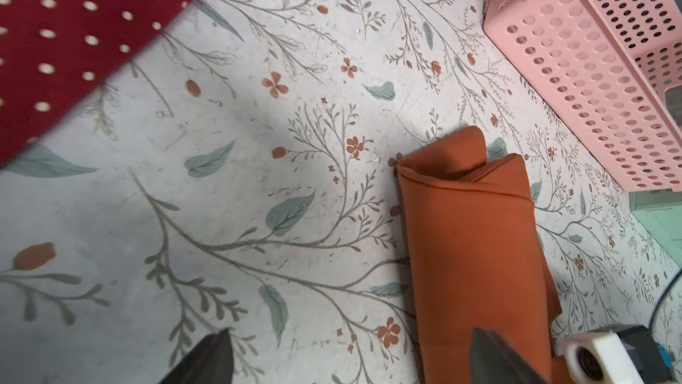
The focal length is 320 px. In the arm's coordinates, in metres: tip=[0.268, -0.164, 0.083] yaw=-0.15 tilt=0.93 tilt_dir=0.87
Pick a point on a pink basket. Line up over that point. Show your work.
Pink basket: pixel (584, 20)
Where the gripper would land: (262, 318)
Offset right in the picture ~ 0.229 m
Offset up in the picture ~ 0.203 m
Picture right, in the arm's axes = (cos(yaw), sin(yaw)) = (cos(-0.15), sin(-0.15)) = (0.989, -0.149)
Picture up, in the arm's axes = (-sin(yaw), cos(yaw)) = (0.149, 0.989)
Move = offset right * picture right + offset up * picture up = 0.229 * (0.989, -0.149) + 0.203 * (0.149, 0.989) = (0.257, 0.167) m
New position = tip + move = (0.268, -0.164) + (0.257, 0.167) = (0.525, 0.003) m
Length of the move = sqrt(0.257**2 + 0.167**2) = 0.306 m
Lined up before the move (within 0.02 m)? 0.306 >= 0.02, so no
